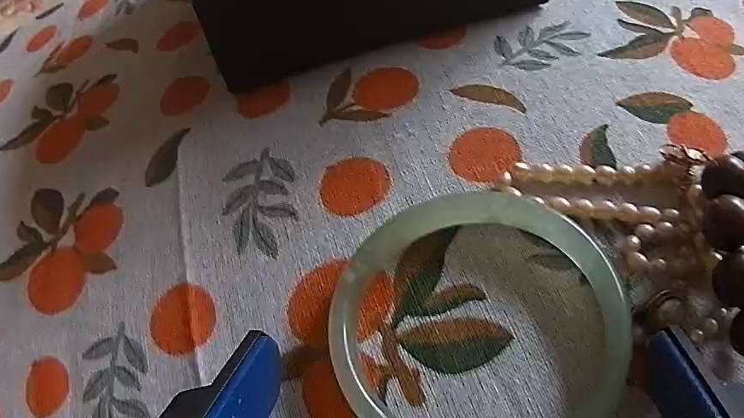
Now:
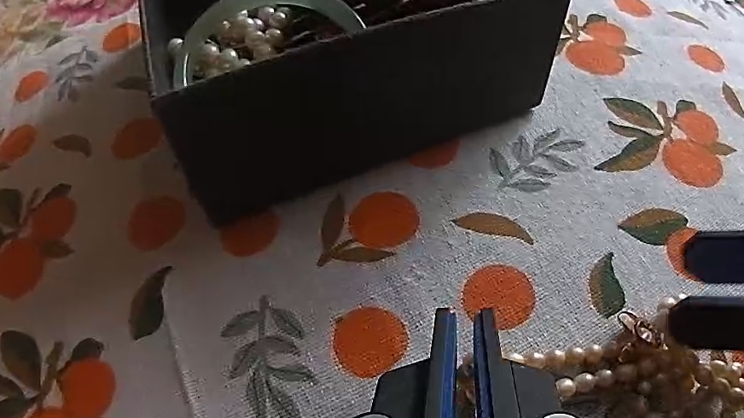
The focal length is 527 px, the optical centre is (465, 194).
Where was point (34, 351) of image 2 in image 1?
[59, 203]
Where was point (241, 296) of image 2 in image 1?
[246, 148]
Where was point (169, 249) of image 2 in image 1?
[191, 114]
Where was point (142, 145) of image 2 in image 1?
[182, 40]
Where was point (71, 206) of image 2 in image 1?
[114, 89]
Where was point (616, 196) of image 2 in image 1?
[617, 79]
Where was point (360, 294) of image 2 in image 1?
[352, 147]
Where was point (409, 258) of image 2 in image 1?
[404, 119]
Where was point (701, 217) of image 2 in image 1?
[708, 103]
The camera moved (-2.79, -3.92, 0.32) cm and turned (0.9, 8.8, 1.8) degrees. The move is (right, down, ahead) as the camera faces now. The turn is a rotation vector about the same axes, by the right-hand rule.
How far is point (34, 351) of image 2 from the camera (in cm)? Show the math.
In image 1: (59, 203)
Lens distortion: too large to triangulate
Estimated depth ≈ 11.7 cm
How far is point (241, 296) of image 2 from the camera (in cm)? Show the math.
In image 1: (246, 148)
Lens distortion: too large to triangulate
Estimated depth ≈ 14.1 cm
